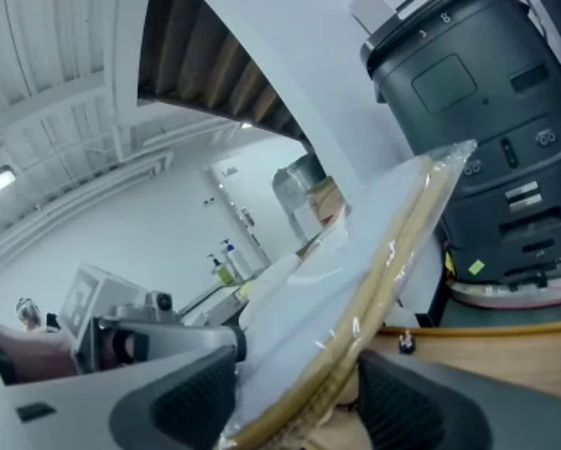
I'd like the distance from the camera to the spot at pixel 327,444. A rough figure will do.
Depth: 26 centimetres.
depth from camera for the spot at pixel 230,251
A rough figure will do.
I'd say 96 centimetres.
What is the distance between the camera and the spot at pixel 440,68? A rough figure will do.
Its depth is about 46 centimetres.
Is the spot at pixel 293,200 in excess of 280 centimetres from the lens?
no
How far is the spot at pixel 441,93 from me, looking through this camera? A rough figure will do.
Roughly 48 centimetres.
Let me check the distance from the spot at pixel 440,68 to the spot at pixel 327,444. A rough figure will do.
Close to 90 centimetres.
